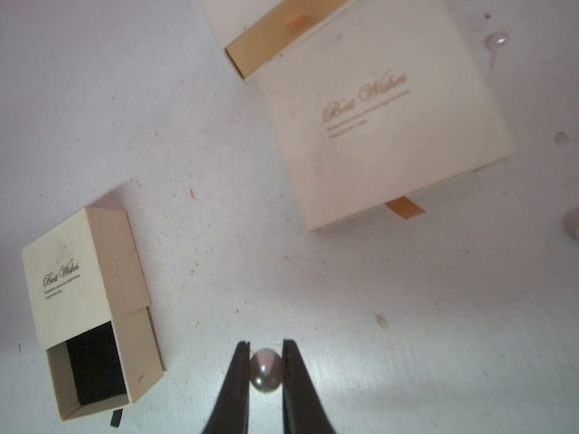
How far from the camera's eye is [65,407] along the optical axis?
16.5cm

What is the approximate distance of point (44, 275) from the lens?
0.567 ft

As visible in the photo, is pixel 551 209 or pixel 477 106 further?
pixel 551 209

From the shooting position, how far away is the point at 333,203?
0.422ft

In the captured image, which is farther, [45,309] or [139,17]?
[139,17]

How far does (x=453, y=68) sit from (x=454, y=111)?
19 mm

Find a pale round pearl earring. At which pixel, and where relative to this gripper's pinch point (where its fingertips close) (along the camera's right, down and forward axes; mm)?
(265, 369), offset (0, 5, -1)

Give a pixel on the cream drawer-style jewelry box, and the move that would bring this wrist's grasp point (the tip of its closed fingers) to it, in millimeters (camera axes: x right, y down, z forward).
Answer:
(90, 308), offset (-132, 10, 64)

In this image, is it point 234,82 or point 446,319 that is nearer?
point 446,319

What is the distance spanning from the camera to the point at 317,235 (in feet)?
0.54

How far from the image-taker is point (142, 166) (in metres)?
0.20

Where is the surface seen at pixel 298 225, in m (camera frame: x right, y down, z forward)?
(0.005, 0.006, 0.167)

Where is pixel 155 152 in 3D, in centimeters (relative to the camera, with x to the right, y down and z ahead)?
(-11.5, -5.2, 19.7)

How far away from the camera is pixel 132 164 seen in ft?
0.66

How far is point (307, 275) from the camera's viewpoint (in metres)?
0.16

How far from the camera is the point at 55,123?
22.8 centimetres

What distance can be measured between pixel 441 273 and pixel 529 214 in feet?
0.17

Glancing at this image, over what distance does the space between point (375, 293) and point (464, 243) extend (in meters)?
0.05
